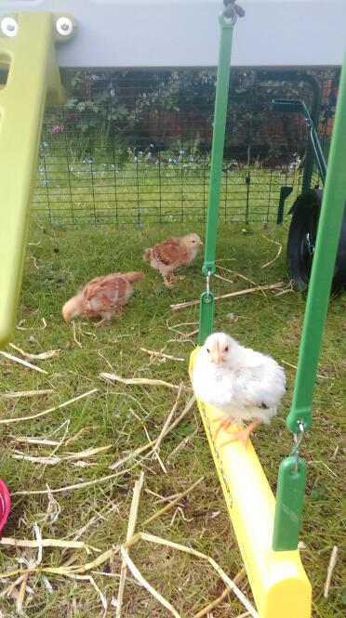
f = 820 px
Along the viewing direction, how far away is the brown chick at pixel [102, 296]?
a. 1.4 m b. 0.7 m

a

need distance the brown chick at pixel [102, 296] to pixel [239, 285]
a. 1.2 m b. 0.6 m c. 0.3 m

c

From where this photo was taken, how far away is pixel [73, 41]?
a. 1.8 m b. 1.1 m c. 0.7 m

b

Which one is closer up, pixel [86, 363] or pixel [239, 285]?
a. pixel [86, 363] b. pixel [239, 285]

a

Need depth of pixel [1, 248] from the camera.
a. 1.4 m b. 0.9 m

b

